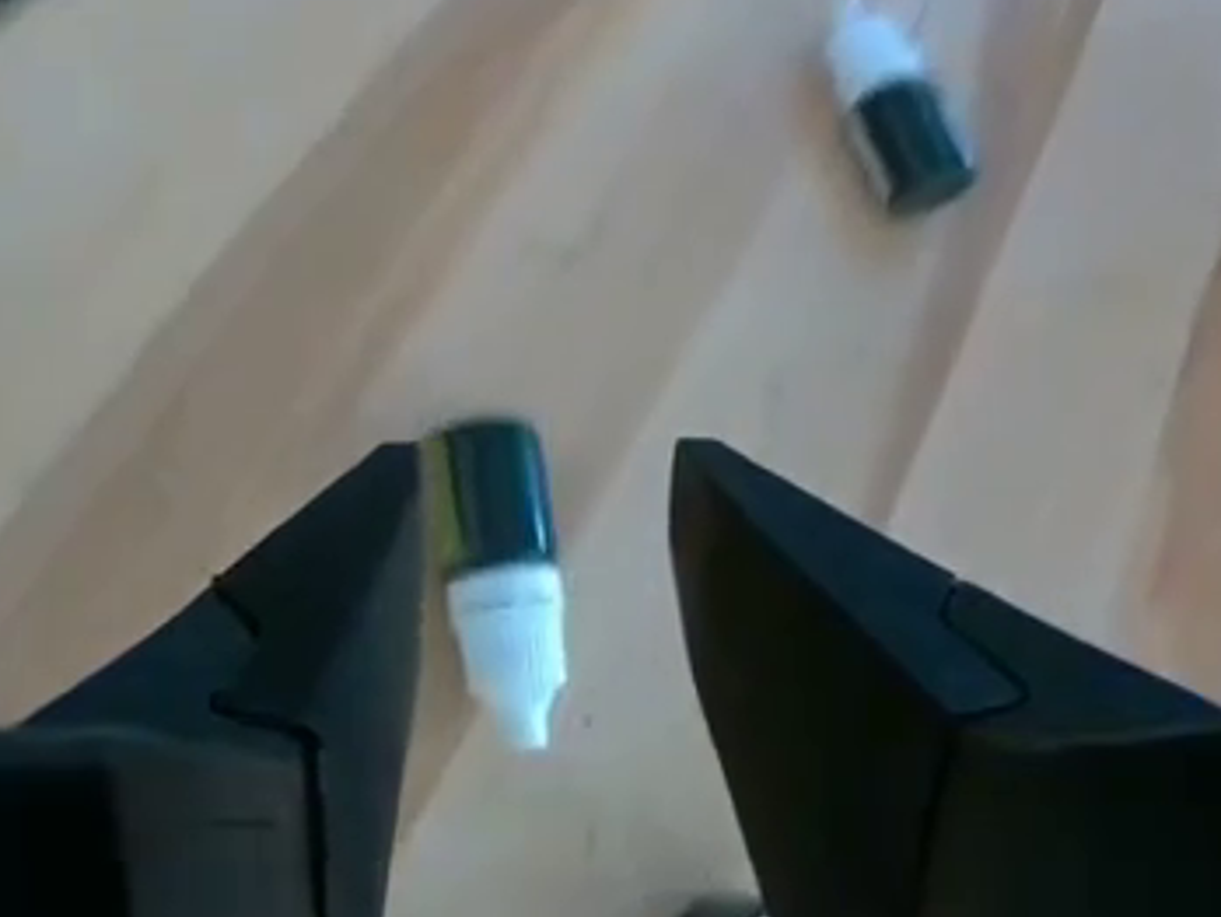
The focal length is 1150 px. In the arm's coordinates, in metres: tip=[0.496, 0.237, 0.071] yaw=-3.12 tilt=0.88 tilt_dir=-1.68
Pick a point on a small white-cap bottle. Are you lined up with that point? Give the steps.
Small white-cap bottle: pixel (488, 502)
Where the gripper would land if lowered vertically: (463, 655)
Error right in the picture: about 0.002 m
Error up in the picture: about 0.021 m
Picture right, in the arm's axes = (cos(yaw), sin(yaw)) = (cos(-3.12), sin(-3.12)) = (-1.000, -0.022)
Picture up, in the arm's axes = (-sin(yaw), cos(yaw)) = (0.022, -1.000)
Move = error right * picture right + error up * picture up = 0.002 * (-1.000, -0.022) + 0.021 * (0.022, -1.000) = (-0.002, -0.021) m
New position = tip + move = (0.496, 0.237) + (-0.002, -0.021) = (0.494, 0.216) m
Length of the move = sqrt((-0.002)^2 + (-0.021)^2) = 0.021 m
Lined up (within 0.02 m)? 0.021 >= 0.02, so no
